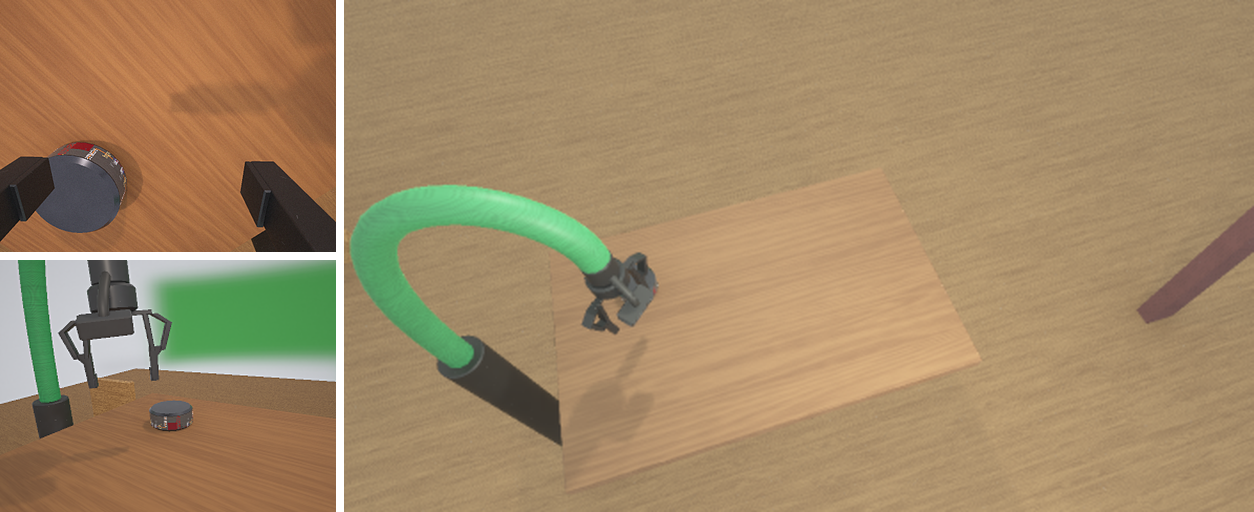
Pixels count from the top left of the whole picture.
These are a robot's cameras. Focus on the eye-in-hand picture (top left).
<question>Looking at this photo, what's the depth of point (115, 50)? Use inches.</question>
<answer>6.8in</answer>
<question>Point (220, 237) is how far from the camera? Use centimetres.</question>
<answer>23.6cm</answer>
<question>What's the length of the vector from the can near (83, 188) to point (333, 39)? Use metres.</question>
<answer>0.239m</answer>
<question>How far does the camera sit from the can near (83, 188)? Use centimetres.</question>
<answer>17.9cm</answer>
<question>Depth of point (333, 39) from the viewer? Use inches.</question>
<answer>6.4in</answer>
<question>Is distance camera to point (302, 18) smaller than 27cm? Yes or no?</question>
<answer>yes</answer>
